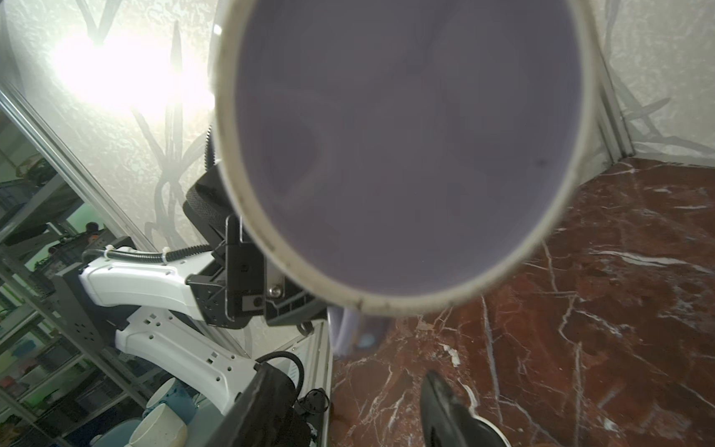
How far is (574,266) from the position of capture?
451mm

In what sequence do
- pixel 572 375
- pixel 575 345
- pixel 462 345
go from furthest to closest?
pixel 462 345
pixel 575 345
pixel 572 375

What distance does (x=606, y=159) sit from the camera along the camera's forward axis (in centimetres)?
63.7

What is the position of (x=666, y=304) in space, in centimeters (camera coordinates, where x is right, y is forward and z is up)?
(35.1, 34.0, -8.6)

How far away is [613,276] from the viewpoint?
1.319 ft

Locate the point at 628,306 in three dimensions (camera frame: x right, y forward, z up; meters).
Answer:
(0.329, 0.362, -0.094)

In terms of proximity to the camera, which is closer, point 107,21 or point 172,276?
point 172,276

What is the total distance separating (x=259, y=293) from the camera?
181 mm

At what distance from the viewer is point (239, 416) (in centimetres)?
7.1

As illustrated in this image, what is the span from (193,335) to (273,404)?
39.1cm

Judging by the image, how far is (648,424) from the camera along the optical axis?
0.892ft

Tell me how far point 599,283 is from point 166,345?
605 mm

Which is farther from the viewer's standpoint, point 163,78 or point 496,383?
point 163,78

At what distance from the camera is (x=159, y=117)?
1.954 feet

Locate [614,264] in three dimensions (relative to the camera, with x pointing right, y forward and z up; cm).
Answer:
(36.1, 41.7, -5.4)

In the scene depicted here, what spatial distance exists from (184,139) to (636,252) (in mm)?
832

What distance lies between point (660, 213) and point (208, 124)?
818 mm

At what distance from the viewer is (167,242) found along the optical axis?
682mm

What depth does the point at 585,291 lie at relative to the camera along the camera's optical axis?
0.407m

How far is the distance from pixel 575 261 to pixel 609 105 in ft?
1.121

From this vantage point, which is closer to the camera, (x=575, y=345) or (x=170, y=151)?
(x=575, y=345)

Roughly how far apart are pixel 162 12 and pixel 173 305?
563mm

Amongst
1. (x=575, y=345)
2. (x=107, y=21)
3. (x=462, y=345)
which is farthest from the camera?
(x=107, y=21)
